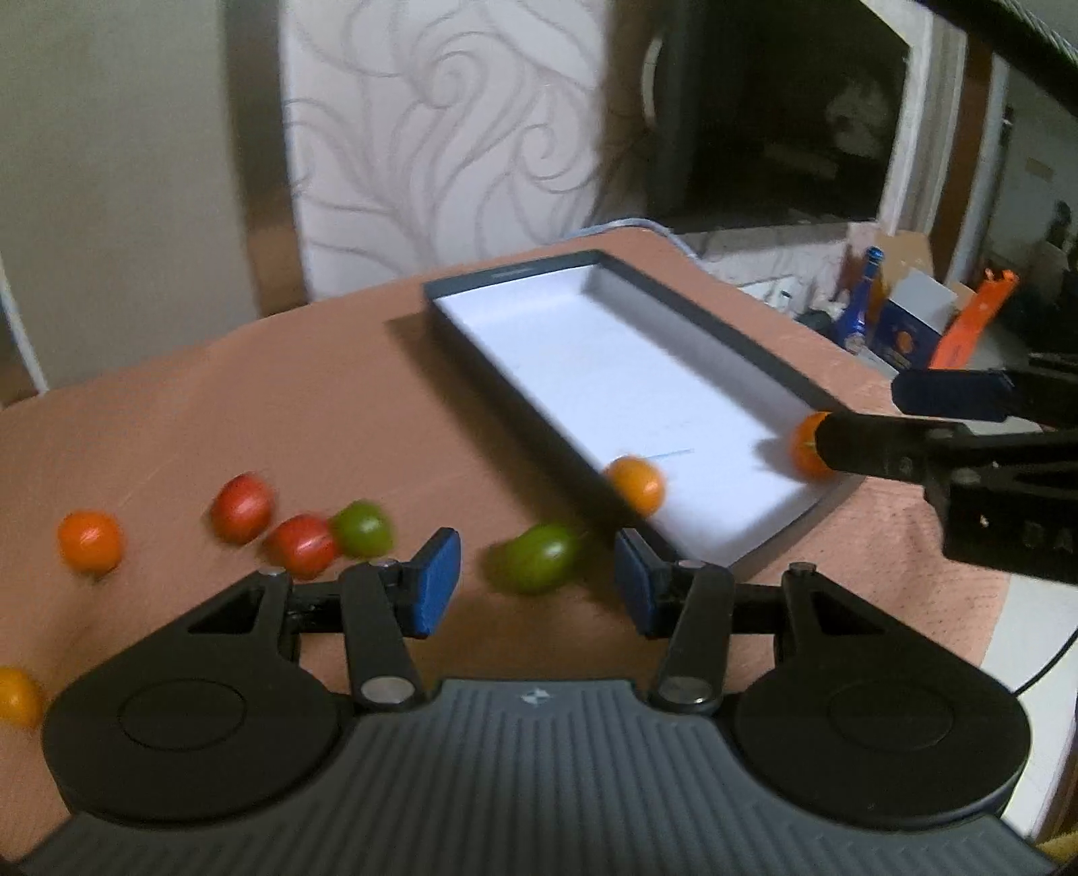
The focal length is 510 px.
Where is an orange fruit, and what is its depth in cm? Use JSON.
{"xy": [641, 476], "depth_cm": 24.8}
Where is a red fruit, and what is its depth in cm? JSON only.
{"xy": [241, 512], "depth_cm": 21.9}
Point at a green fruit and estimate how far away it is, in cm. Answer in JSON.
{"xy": [361, 527], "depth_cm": 22.4}
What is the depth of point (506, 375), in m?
0.28
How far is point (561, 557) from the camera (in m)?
0.22
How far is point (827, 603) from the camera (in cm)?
8.3
